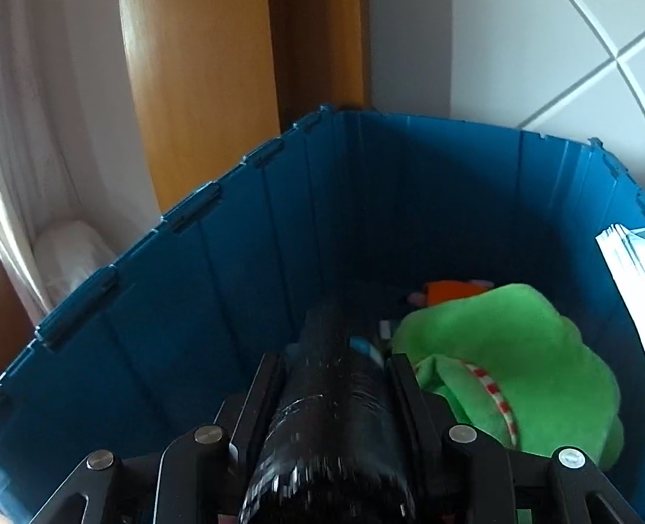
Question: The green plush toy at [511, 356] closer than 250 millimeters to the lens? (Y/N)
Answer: Y

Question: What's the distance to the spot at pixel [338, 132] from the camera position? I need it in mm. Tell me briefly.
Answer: The range from the camera to the spot at pixel [338, 132] is 490 millimeters.

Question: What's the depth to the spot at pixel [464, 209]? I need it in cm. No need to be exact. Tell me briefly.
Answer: The spot at pixel [464, 209] lies at roughly 51 centimeters from the camera.

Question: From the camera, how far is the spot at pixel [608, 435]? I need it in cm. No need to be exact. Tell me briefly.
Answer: The camera is separated from the spot at pixel [608, 435] by 15 centimeters.

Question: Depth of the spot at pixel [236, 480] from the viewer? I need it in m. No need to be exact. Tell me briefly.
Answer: From where the picture was taken, the spot at pixel [236, 480] is about 0.07 meters away.

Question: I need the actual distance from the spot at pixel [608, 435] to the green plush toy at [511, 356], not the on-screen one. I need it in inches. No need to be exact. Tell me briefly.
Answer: The spot at pixel [608, 435] and the green plush toy at [511, 356] are 3 inches apart.

